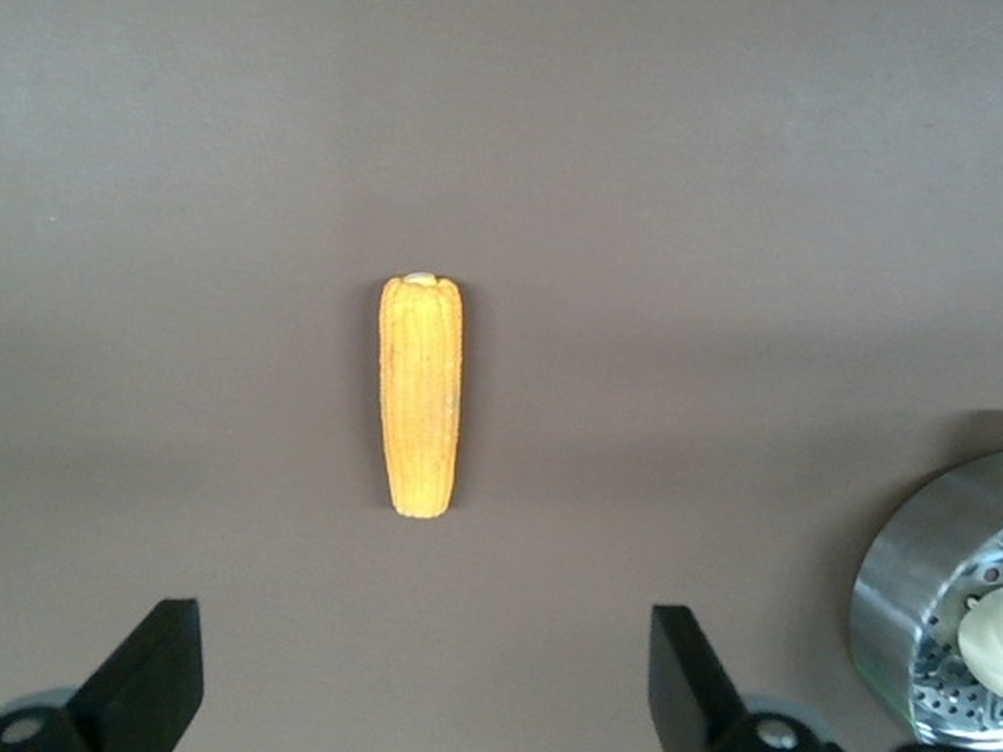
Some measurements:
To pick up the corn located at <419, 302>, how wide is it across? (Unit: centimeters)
Probably around 4.7 centimeters.

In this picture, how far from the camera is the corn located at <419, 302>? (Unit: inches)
It's 17.9 inches away.

